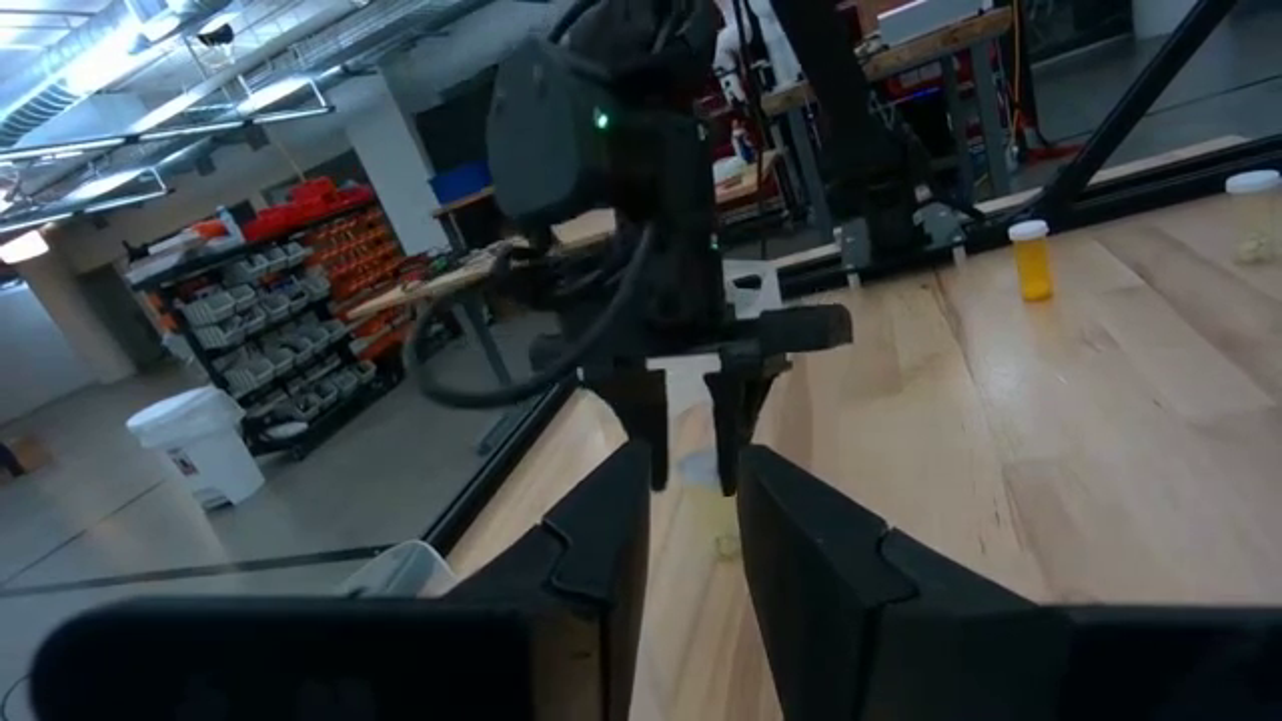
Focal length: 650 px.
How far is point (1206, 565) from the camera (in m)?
0.266
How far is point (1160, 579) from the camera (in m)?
0.268
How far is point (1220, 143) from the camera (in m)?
0.658
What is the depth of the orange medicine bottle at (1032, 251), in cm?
52.5
